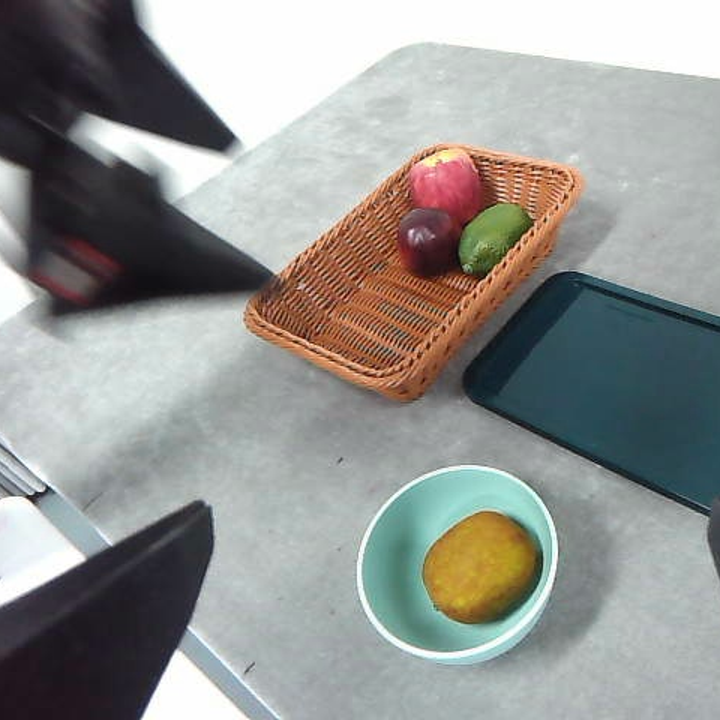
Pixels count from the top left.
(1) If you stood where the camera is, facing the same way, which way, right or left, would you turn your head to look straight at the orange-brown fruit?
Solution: right
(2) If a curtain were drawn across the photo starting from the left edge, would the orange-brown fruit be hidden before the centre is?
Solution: no
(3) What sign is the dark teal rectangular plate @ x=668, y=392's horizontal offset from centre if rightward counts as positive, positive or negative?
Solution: positive
